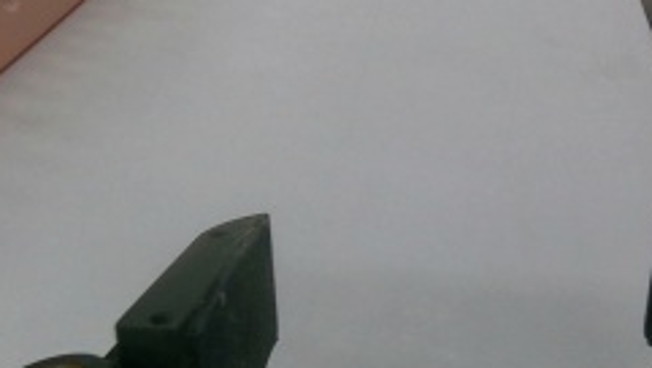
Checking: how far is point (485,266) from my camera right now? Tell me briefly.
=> The camera depth at point (485,266) is 0.153 metres.
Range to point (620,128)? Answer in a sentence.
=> In this image, the depth of point (620,128) is roughly 0.192 metres.
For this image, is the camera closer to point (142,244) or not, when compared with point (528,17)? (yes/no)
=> yes
